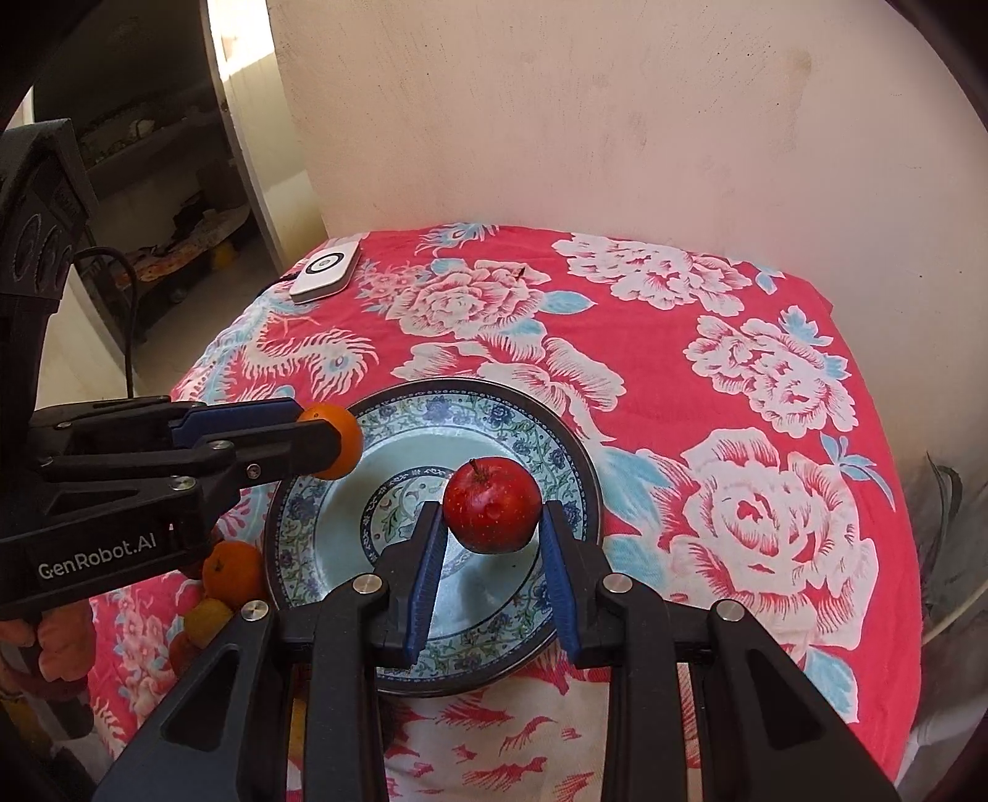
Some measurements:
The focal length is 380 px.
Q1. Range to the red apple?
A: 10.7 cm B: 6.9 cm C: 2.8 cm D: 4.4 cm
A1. A: 10.7 cm

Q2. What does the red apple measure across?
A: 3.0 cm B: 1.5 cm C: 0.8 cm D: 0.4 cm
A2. A: 3.0 cm

